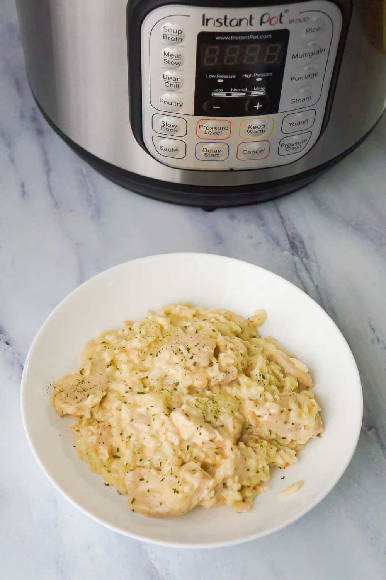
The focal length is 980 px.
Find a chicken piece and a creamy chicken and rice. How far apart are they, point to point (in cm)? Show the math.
Chicken piece: pixel (167, 490), depth ≈ 63.4 cm
Creamy chicken and rice: pixel (189, 408), depth ≈ 67.3 cm
Gap in the image plane ≈ 5.0 cm
Depth gap = 67.3 - 63.4 = 3.9 cm
Distance = sqrt(gap in the image plane^2 + depth gap^2) = sqrt(5.0^2 + 3.9^2) = 6.3 cm
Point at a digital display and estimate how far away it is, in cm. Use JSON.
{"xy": [241, 56], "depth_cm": 67.2}
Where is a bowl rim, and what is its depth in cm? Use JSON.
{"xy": [164, 541], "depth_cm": 60.1}
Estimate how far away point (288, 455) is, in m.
0.663
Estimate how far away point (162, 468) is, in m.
0.653
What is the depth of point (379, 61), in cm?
73.5
